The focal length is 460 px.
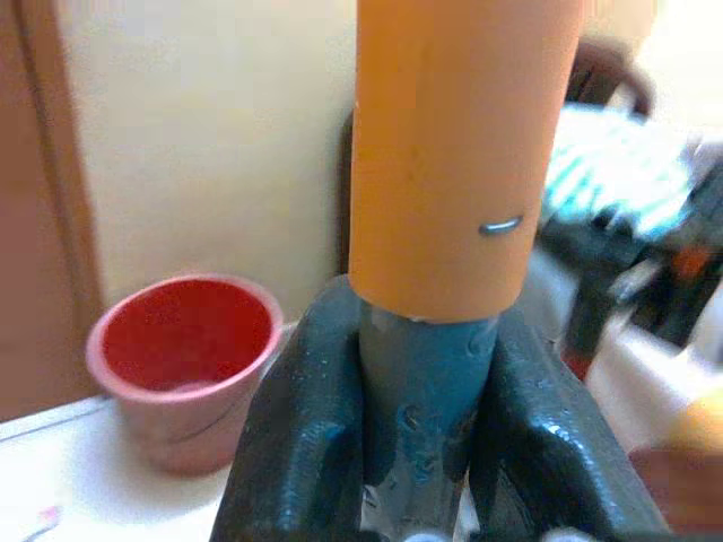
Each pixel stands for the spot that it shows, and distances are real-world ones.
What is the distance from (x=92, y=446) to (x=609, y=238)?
0.939m

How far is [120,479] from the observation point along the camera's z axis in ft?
2.672

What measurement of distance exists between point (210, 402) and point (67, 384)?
1.214 feet

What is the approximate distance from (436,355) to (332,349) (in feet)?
0.054

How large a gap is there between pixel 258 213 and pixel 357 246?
835 millimetres

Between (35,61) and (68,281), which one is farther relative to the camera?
(68,281)

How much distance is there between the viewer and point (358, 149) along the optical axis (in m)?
0.065

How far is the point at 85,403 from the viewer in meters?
0.901

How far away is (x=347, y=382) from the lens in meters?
0.065

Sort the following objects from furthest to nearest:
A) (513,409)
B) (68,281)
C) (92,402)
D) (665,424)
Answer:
(92,402) > (68,281) > (665,424) > (513,409)

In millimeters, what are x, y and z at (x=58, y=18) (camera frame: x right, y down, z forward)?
(-373, -302, 546)

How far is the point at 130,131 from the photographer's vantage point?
663 mm

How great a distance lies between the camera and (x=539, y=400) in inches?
2.37

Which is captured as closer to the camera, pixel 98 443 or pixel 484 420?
pixel 484 420

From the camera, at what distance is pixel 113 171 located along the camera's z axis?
2.240 ft

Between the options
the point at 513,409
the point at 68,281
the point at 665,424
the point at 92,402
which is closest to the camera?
the point at 513,409

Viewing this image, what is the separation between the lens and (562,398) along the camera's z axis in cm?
6.1

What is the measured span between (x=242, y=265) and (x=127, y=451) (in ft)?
1.345

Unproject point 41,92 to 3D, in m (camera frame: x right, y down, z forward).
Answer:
(-0.418, -0.227, 0.579)

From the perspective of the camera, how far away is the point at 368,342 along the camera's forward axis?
65 mm

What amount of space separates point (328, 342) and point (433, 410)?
18mm

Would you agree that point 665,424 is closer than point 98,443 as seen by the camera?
Yes

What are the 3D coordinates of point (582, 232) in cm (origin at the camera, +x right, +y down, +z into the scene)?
(27.8, -4.9, 59.0)
